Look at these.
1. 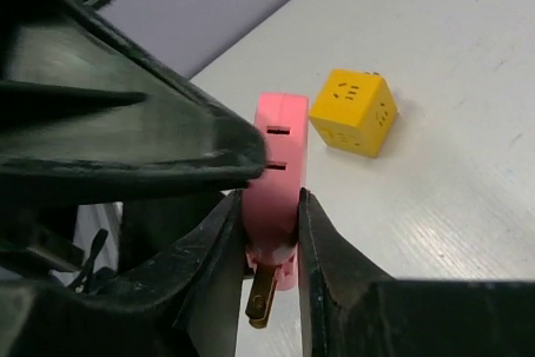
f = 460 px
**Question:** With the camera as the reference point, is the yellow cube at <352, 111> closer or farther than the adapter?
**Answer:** Farther.

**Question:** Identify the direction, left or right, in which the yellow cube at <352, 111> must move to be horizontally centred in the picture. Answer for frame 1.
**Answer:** Left.

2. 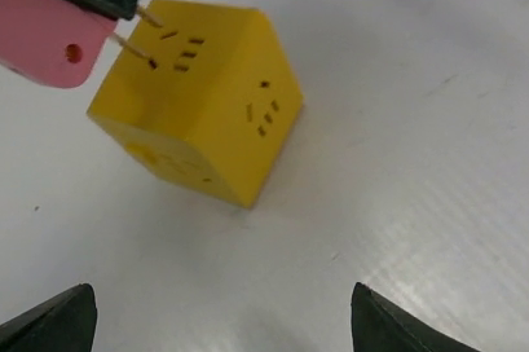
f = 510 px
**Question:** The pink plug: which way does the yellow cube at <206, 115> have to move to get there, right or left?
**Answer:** Left.

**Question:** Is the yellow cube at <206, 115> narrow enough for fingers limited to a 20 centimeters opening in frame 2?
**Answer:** Yes.

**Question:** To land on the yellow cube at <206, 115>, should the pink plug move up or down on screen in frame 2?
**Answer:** Down.

